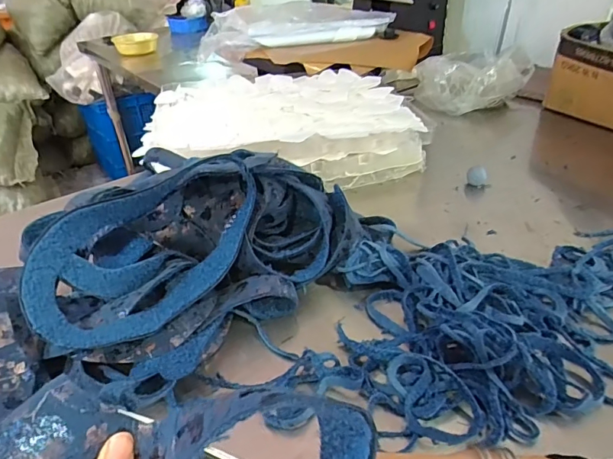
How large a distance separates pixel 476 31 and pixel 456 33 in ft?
0.278

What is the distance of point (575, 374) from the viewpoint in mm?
420

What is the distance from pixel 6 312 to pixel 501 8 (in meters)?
1.399

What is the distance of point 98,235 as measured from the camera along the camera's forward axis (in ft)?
1.716

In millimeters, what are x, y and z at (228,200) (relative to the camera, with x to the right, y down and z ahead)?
(-93, -35, 518)

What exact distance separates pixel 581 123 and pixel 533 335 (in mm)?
746

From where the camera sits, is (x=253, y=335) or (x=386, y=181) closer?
(x=253, y=335)

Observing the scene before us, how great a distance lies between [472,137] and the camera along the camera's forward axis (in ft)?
3.390

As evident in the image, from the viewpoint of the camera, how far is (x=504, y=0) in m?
1.256

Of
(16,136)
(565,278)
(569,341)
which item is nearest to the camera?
(569,341)

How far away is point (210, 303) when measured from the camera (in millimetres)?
465

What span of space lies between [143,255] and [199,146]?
0.668 ft

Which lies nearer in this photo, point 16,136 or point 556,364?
point 556,364

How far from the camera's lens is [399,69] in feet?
4.108

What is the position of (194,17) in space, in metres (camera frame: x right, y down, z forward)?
(-0.549, -1.037, 2.131)

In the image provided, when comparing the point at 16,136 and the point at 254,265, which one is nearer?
the point at 254,265

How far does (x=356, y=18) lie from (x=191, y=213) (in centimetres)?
94.7

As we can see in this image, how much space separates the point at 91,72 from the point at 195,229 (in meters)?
2.083

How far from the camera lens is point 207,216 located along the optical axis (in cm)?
52.0

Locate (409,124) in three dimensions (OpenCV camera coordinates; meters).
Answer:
(0.173, -0.177, 0.744)

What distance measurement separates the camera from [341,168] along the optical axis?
28.54 inches

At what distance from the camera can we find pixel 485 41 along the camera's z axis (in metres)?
1.358

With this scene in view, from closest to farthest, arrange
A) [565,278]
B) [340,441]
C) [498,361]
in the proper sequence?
[340,441]
[498,361]
[565,278]
